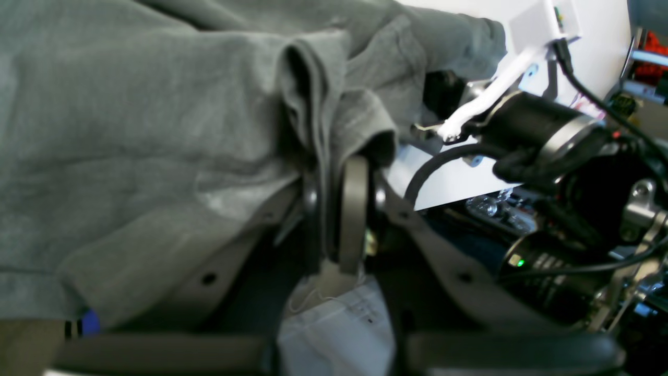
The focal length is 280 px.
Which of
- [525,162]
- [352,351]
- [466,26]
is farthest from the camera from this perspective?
[352,351]

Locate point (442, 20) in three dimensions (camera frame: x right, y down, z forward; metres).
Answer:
(0.093, -0.154, 0.254)

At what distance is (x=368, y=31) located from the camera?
213 mm

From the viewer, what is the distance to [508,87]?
0.730 feet

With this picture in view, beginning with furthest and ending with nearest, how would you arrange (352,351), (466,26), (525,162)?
(352,351)
(466,26)
(525,162)

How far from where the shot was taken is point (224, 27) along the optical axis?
0.155 metres

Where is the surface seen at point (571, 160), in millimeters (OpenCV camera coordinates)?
(148, -19, 179)

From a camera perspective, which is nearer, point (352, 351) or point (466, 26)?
point (466, 26)

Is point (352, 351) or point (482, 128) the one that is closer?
point (482, 128)

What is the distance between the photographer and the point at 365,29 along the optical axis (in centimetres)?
21.2

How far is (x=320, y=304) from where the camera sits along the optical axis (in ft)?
5.554

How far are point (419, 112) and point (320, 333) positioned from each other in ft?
4.969

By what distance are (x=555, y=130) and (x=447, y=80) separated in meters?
0.125

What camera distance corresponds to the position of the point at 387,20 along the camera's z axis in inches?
8.54

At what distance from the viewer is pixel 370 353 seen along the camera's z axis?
1.501 meters

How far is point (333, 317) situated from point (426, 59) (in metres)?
1.611

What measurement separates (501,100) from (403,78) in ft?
0.287

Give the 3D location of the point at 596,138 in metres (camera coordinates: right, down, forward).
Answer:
(0.162, -0.033, 0.177)

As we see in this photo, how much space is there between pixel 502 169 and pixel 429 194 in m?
0.226

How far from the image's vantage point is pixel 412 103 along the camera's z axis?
29.7 centimetres

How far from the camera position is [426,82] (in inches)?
11.74

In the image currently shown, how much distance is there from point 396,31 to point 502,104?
102 mm

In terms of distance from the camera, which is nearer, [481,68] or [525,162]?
[525,162]
